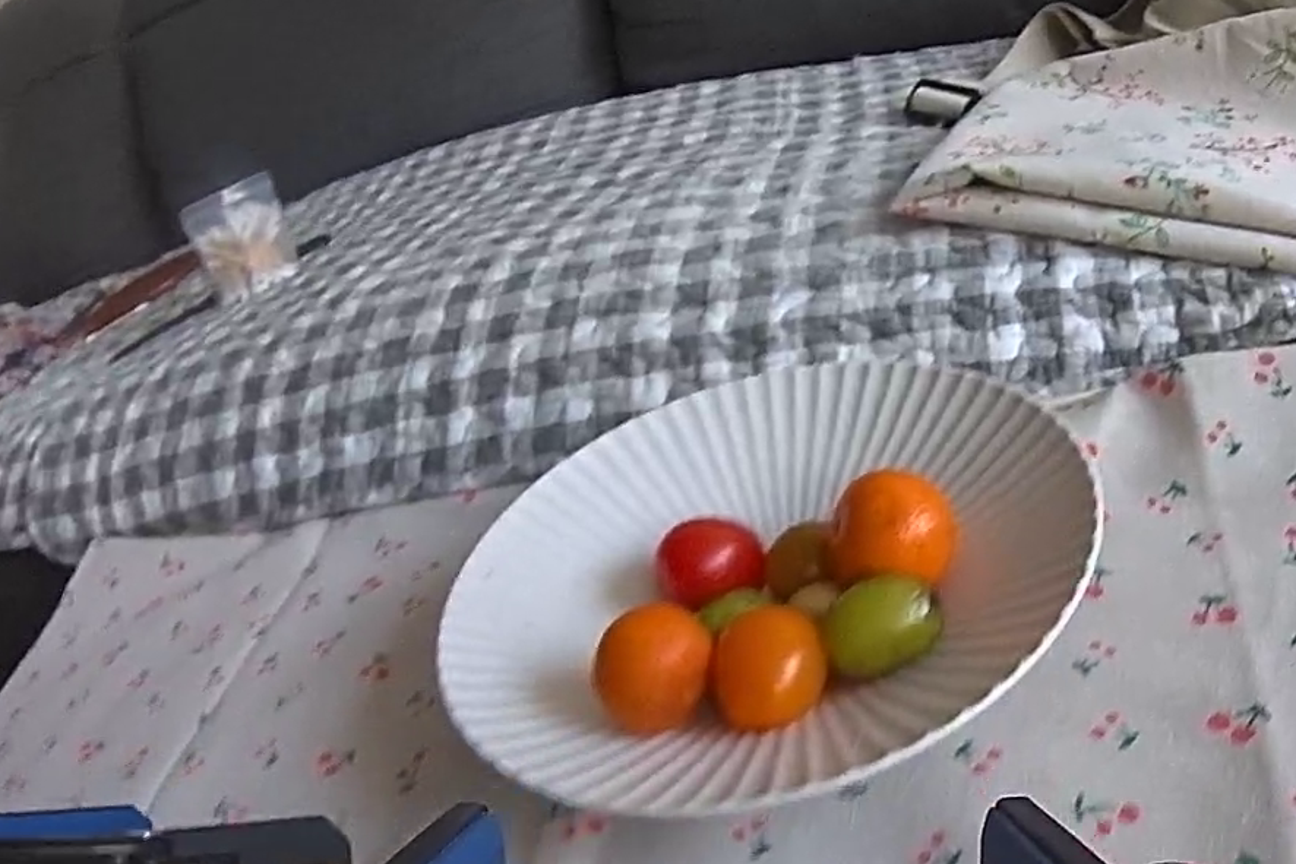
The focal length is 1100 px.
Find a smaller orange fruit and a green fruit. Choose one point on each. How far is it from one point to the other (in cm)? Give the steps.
Smaller orange fruit: pixel (771, 654), depth ≈ 30.7 cm
Green fruit: pixel (885, 620), depth ≈ 30.5 cm
Gap across the image ≈ 3.3 cm
Depth gap = 30.7 - 30.5 = 0.2 cm
Total distance = sqrt(gap across the image^2 + depth gap^2) = sqrt(3.3^2 + 0.2^2) = 3.3 cm
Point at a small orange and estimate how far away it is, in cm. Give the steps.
Pixel: (893, 521)
Edge pixels: (834, 527), (957, 527)
Size in pixels = 957 - 834 = 123 px
Actual size ≈ 3.7 cm
Depth = focal length * actual size / size in pixels = 1100 * 3.7 / 123 = 33.1 cm
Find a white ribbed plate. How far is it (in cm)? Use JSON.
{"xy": [771, 449], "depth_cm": 41.4}
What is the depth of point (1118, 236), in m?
0.426
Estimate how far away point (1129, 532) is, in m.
0.359
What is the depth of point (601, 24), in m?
0.926
